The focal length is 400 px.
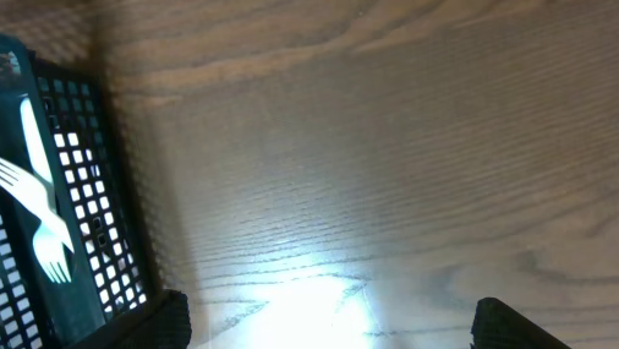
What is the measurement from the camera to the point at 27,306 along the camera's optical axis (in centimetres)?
34.3

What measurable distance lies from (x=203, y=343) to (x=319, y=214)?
0.522ft

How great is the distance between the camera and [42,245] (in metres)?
0.34

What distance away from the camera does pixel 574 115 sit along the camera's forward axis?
0.29 meters

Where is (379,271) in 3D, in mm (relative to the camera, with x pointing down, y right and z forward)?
(80, 58, 324)

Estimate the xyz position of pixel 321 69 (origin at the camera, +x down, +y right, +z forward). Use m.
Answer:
(-0.080, 0.009, 0.305)

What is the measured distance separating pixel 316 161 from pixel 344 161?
0.02m

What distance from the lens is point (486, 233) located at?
30.8 centimetres

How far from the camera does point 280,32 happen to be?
305 millimetres

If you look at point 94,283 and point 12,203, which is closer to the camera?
point 94,283

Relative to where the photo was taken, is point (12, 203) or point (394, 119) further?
point (12, 203)

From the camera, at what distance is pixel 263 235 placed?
332mm

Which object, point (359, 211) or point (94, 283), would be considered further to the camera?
point (359, 211)

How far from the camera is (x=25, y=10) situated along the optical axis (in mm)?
328

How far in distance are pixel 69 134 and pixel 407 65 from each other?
0.802ft

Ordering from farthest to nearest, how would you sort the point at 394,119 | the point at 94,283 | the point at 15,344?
1. the point at 15,344
2. the point at 394,119
3. the point at 94,283

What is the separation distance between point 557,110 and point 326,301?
236mm

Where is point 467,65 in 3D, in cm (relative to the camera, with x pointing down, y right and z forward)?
(-8.1, 11.8, 29.1)

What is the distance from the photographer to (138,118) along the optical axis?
330 millimetres

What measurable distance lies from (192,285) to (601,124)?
35.1 centimetres

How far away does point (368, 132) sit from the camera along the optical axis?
0.31m

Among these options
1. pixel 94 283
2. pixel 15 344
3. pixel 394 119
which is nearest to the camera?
pixel 94 283

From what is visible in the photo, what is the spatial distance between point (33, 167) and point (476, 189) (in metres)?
0.36
